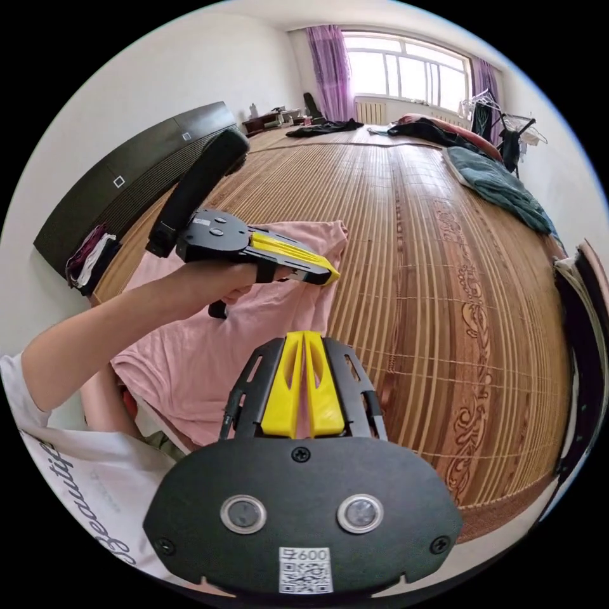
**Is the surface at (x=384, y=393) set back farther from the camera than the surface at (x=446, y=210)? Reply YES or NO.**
NO

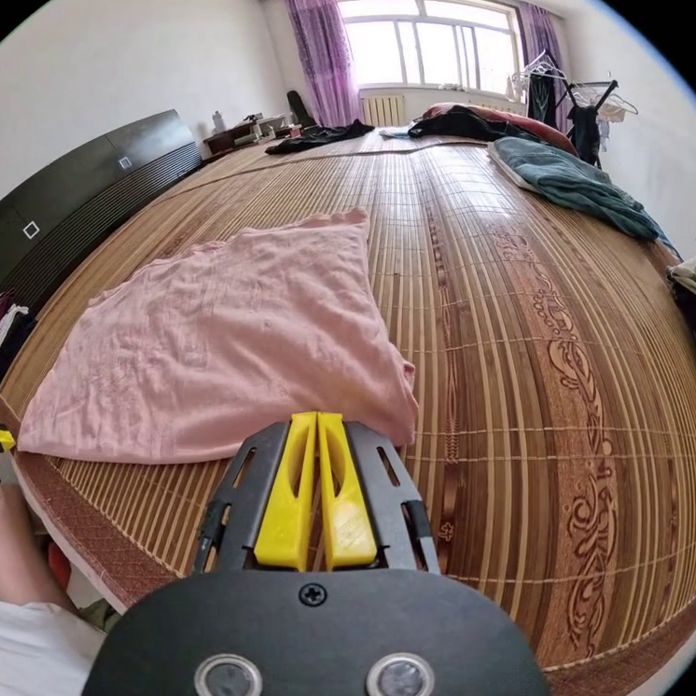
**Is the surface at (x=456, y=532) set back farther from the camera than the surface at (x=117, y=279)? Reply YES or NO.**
NO

